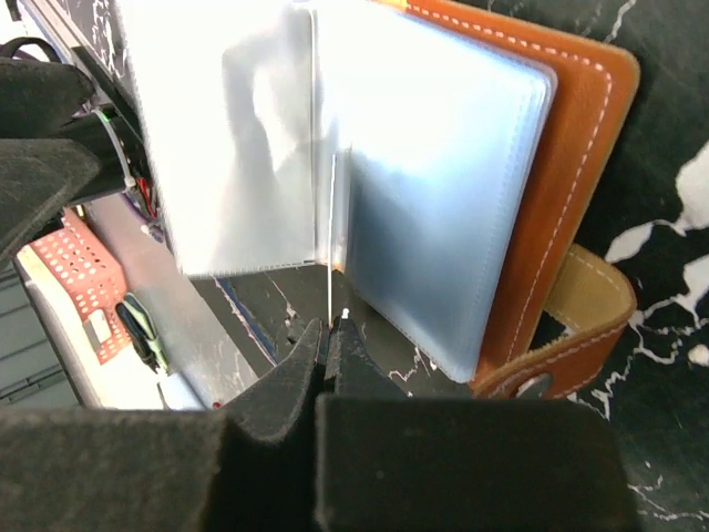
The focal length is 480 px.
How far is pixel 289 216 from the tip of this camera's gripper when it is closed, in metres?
0.047

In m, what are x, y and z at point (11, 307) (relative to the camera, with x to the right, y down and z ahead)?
(-1.659, 0.201, 2.304)

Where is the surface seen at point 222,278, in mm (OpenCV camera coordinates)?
(-94, 9, 340)

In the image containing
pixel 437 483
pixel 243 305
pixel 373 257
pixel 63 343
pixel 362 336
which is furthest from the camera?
pixel 63 343

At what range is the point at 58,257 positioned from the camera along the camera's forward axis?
685 millimetres

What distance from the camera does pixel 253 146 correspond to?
160 mm

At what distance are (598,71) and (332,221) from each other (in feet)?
0.320

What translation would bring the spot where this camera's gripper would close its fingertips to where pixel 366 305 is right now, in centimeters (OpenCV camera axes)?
(1.2, -0.3, 4.6)

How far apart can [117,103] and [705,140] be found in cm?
37.8

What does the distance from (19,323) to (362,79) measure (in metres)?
2.697

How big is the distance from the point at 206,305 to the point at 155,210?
0.286ft

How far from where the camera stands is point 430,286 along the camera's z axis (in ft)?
0.445

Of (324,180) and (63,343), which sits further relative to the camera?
(63,343)

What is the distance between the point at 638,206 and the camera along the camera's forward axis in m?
0.096

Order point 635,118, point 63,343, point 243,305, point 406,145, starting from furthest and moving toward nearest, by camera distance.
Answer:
point 63,343
point 243,305
point 406,145
point 635,118

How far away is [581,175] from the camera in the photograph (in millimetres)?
96

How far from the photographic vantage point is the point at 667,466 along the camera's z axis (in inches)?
4.51

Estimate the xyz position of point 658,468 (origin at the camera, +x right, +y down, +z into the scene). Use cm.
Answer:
(7.5, 5.0, 11.7)

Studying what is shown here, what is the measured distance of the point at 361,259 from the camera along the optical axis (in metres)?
0.163

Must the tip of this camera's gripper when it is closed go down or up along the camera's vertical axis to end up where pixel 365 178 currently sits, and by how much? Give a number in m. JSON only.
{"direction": "up", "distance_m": 0.045}

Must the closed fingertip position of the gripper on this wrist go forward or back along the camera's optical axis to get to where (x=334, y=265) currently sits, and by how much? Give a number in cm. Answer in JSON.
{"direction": "forward", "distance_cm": 3.5}

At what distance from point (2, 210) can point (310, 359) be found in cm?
12.0

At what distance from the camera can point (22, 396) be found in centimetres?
211.5

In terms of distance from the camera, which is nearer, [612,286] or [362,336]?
[612,286]

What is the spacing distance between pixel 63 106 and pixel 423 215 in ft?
0.558

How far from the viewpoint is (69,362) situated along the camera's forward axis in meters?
2.135

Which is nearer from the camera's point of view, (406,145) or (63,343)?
(406,145)
